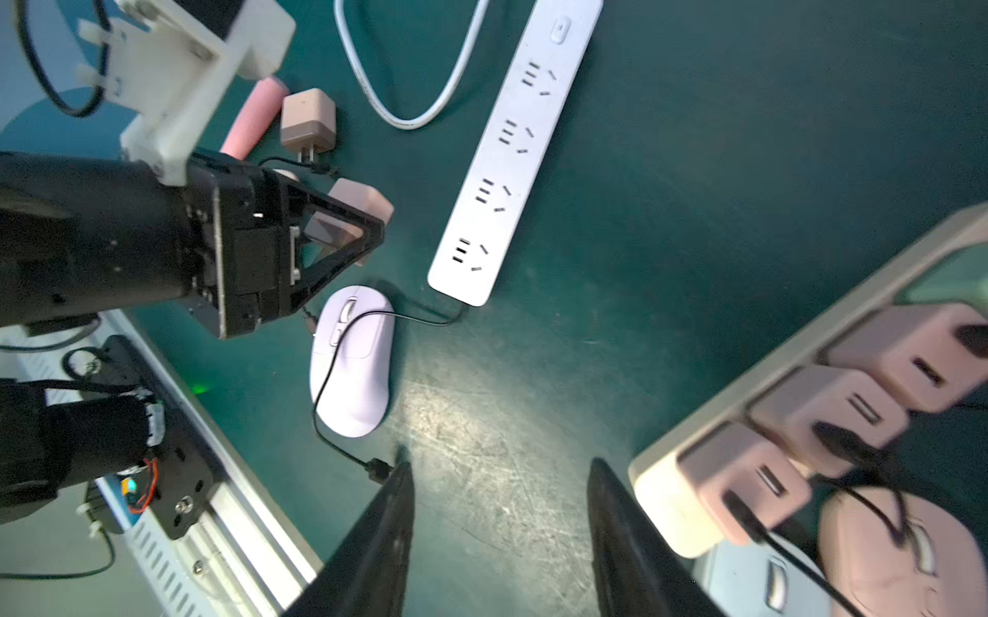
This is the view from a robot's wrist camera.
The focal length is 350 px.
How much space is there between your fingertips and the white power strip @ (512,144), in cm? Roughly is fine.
roughly 21cm
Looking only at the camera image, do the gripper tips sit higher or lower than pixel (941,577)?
higher
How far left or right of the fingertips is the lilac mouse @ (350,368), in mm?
left: 113mm
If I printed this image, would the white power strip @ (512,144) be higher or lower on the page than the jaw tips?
higher
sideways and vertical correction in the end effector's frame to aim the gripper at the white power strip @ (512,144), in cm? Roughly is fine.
right: 1cm, up: 6cm
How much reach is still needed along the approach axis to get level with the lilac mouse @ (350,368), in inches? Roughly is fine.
roughly 6in
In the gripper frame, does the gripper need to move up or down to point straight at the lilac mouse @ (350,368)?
down
